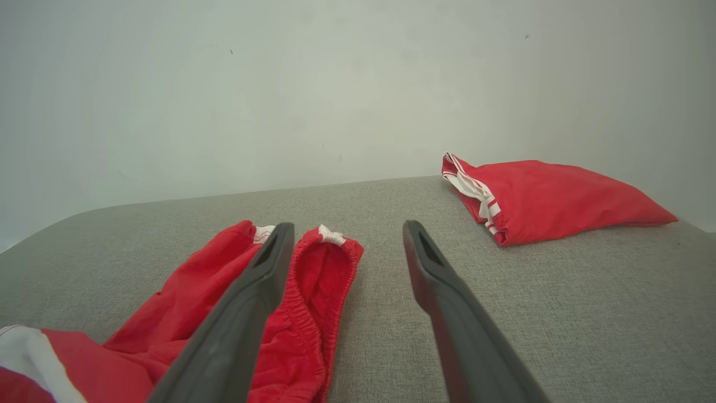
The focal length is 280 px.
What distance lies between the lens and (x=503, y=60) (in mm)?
500

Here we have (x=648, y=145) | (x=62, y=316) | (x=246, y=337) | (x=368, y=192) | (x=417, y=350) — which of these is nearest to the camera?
(x=246, y=337)

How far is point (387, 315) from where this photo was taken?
0.218 m

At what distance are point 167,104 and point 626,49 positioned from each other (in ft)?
2.979

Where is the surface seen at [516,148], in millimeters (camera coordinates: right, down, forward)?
(333, -157, 572)

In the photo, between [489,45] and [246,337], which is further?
[489,45]

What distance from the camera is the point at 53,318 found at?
0.827ft

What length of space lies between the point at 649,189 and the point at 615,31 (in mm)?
353

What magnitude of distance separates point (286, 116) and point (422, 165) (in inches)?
12.17

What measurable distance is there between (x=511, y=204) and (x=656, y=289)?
13.2 cm

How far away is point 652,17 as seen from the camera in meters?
0.438

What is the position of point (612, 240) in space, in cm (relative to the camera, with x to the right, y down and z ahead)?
(25.1, 1.8, 26.3)

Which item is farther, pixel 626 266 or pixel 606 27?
pixel 606 27

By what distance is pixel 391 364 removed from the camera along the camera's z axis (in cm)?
18.6

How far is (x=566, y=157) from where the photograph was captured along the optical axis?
1.878 feet

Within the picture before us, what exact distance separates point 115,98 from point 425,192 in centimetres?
69.7

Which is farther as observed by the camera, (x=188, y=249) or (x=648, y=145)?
(x=648, y=145)

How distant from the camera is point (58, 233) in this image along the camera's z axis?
41.7 cm

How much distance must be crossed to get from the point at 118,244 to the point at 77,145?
512 millimetres

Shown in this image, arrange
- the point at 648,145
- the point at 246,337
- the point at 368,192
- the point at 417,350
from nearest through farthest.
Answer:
the point at 246,337 → the point at 417,350 → the point at 368,192 → the point at 648,145

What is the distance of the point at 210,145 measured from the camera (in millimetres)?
618

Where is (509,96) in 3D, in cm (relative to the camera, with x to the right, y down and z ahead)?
(29.5, -24.5, 52.8)

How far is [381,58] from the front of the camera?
0.516 metres
